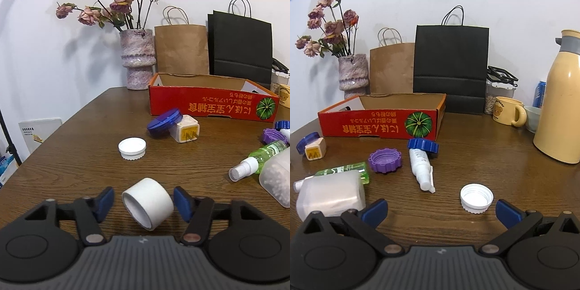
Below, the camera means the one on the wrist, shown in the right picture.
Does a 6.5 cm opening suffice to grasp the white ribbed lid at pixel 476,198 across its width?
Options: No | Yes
Yes
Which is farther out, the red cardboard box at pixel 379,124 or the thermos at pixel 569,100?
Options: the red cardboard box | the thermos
the red cardboard box
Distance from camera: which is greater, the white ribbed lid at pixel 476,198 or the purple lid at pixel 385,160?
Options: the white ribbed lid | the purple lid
the purple lid
